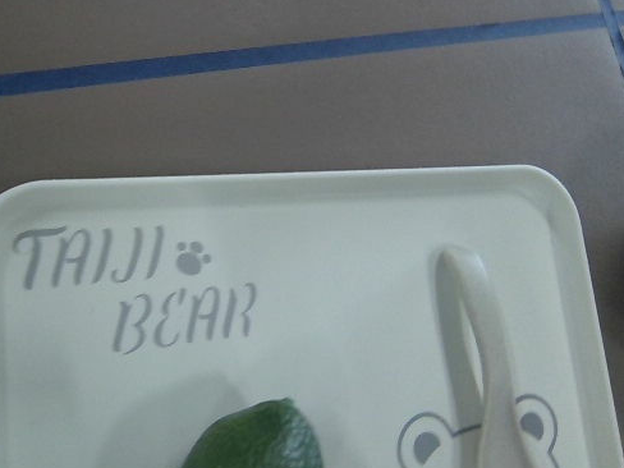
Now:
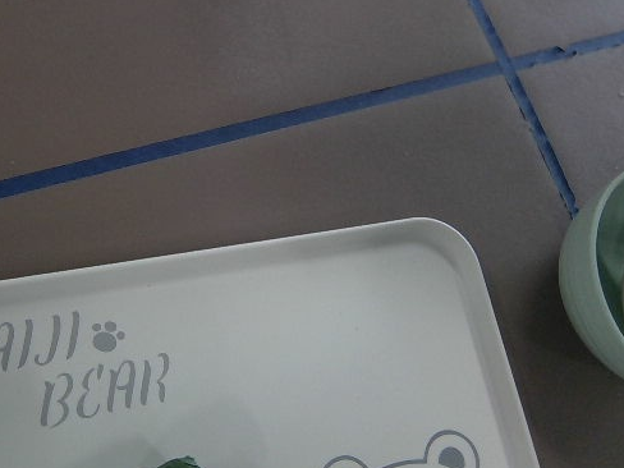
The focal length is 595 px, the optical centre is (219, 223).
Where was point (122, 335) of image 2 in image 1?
[208, 258]
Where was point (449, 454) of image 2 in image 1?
[529, 420]
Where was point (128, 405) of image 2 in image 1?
[209, 337]
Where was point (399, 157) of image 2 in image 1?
[504, 103]
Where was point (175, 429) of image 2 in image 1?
[259, 367]
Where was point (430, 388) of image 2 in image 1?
[516, 350]
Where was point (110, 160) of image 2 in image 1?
[204, 61]
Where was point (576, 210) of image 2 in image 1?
out of view
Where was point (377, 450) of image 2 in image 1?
[460, 409]
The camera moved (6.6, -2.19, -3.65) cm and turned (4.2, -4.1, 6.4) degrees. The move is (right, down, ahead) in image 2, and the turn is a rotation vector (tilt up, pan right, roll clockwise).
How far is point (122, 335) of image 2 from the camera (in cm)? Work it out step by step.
In image 1: (208, 258)
Lens distortion: small
With the camera's turn undone = (208, 258) rotated by (-4.2, 4.1, -6.4) degrees = (257, 301)
Shift in x = 257 - 122 = 135 px
Pixels from centre = 257 - 219 = 38 px
Depth = (focal length * move right - pixels from centre * move ahead) / shift = (595 * 6.6 - 38 * (-3.65)) / 135 = (3927 - (-138.7)) / 135 = 4065.7 / 135 = 30.1 cm
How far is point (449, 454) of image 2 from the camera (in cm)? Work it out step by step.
In image 1: (529, 420)
Lens distortion: small
With the camera's turn undone = (529, 420) rotated by (-4.2, 4.1, -6.4) degrees = (619, 438)
Shift in x = 619 - 449 = 170 px
Pixels from centre = 619 - 219 = 400 px
Depth = (focal length * move right - pixels from centre * move ahead) / shift = (595 * 6.6 - 400 * (-3.65)) / 170 = (3927 - (-1460)) / 170 = 5387 / 170 = 31.7 cm
